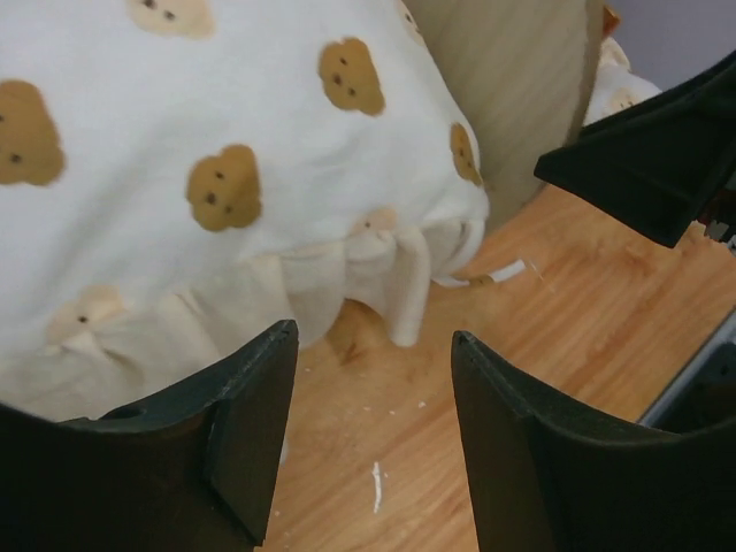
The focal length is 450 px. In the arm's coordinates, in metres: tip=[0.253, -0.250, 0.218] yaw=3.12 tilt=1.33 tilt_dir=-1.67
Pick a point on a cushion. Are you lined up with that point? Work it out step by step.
Cushion: at (223, 167)
Going straight down, the gripper lands at: (287, 418)
Gap right in the picture: about -0.060 m
Gap up in the picture: about 0.077 m
Picture right, in the arm's axes = (cos(yaw), sin(yaw)) = (cos(3.12), sin(3.12)) = (-1.000, 0.022)
Picture up, in the arm's axes = (-sin(yaw), cos(yaw)) = (-0.022, -1.000)
Move = gap right * picture right + gap up * picture up = -0.060 * (-1.000, 0.022) + 0.077 * (-0.022, -1.000) = (0.058, -0.078) m
Target = tip + move = (0.253, -0.250) + (0.058, -0.078) = (0.311, -0.328) m
Length of the move = sqrt(0.058^2 + (-0.078)^2) = 0.097 m
Lined up (within 0.02 m)? 0.097 >= 0.02, so no
